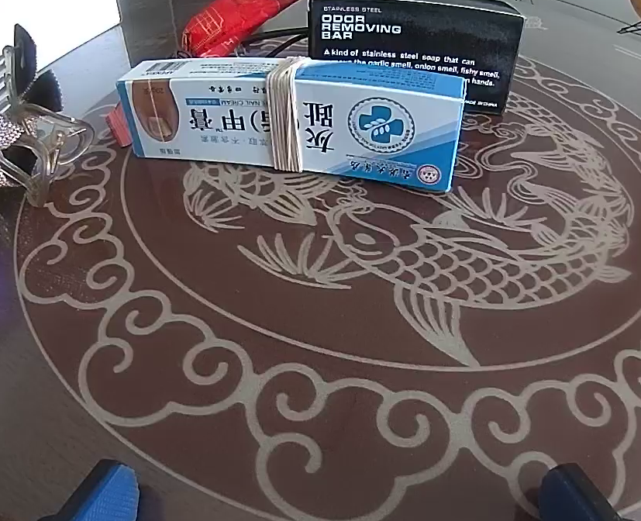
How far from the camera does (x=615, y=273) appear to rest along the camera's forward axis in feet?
0.538

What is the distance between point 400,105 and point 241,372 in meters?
0.110

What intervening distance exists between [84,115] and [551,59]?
336mm

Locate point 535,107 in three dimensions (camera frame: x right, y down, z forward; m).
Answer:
(0.127, -0.096, 0.258)

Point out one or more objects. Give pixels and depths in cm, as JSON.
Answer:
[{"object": "red foil packet", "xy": [241, 10], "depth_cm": 19.0}]

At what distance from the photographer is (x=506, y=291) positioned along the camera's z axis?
0.158 m

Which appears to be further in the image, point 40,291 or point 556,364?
point 40,291

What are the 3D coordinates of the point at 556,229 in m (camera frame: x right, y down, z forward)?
(0.097, -0.015, 0.181)

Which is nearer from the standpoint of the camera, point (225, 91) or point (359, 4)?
point (225, 91)

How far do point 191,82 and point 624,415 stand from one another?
0.661 feet

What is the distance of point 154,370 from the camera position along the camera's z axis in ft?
0.457

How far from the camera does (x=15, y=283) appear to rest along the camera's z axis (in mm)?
169

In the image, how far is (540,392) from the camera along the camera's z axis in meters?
0.130

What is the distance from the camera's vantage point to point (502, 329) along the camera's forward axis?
5.77 inches

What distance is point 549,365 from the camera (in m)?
0.136

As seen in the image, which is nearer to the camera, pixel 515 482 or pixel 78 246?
pixel 515 482

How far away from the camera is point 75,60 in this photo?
0.346 m

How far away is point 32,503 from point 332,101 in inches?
6.73
